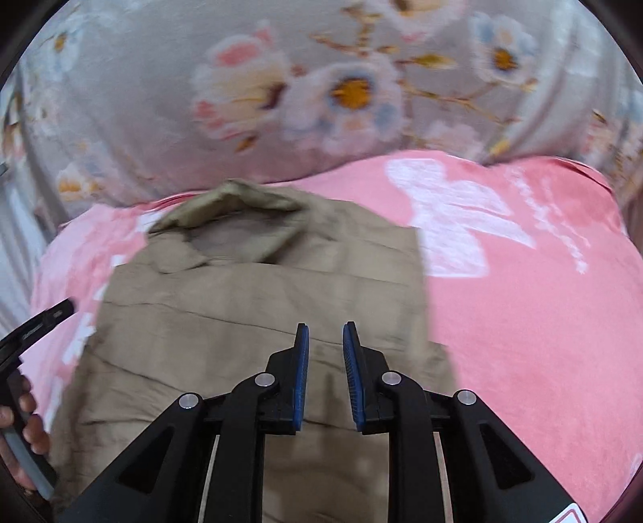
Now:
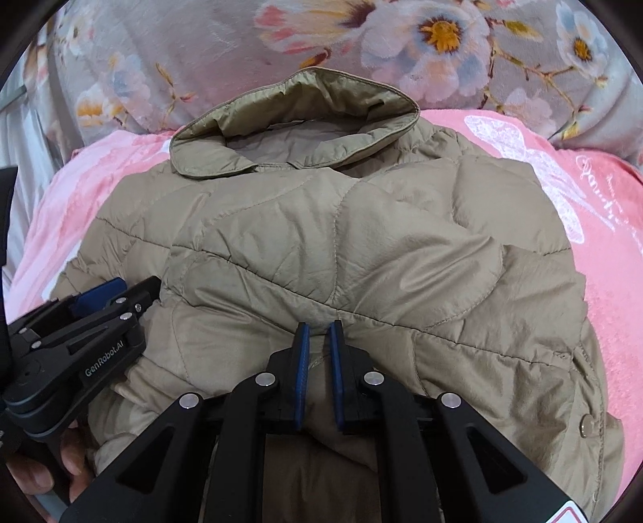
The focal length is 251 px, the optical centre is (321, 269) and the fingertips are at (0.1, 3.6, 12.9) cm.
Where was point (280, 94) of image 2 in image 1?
[216, 199]
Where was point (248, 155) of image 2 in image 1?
[202, 246]
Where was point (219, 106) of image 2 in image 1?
[175, 208]
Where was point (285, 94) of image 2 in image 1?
[220, 199]
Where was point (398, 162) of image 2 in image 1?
[305, 245]
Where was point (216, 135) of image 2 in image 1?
[177, 227]
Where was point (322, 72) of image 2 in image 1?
[239, 184]
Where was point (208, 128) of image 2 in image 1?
[171, 224]
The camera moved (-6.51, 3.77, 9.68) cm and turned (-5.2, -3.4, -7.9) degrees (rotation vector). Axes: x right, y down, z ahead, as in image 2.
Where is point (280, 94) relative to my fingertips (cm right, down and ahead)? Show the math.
Match in image 1: (216, 199)
Lens distortion: too large to triangulate
Estimated depth ≈ 20.2 cm
Right of the camera ≈ -4.1 cm
Down from the camera ≈ -17.3 cm
From the fingertips = (right, down, depth) - fingertips = (-4.1, -17.3, 20.2) - (0.1, 3.6, 12.9) = (-4.2, -20.9, 7.3) cm
If I closed now, would that point be between the fingertips? no
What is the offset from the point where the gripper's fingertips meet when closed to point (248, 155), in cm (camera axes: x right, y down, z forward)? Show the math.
Match in image 1: (202, 246)
Lens distortion: too large to triangulate
Estimated depth ≈ 24.0 cm
Right of the camera ≈ -7.7 cm
Down from the camera ≈ -12.1 cm
From the fingertips = (right, down, depth) - fingertips = (-7.7, -12.1, 24.0) - (0.1, 3.6, 12.9) = (-7.8, -15.7, 11.1) cm
If I closed now, would that point be between the fingertips? no
